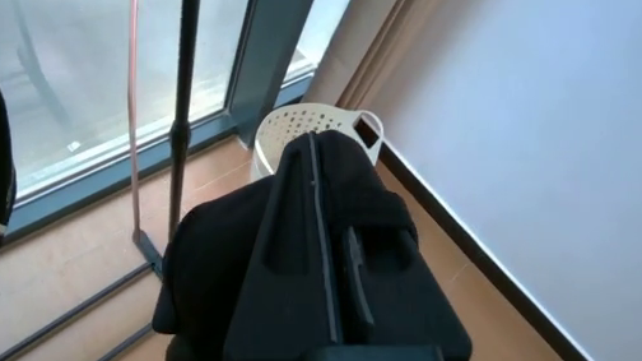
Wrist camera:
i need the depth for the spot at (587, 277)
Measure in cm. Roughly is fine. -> I'd say 142cm.
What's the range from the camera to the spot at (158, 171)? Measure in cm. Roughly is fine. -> 147cm.
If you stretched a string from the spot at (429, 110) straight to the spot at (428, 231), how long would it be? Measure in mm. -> Roughly 486mm.
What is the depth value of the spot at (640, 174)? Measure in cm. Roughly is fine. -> 118cm or so.
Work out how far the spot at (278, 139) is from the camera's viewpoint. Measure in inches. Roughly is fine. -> It's 61in away.
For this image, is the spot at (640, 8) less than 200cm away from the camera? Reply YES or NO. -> YES
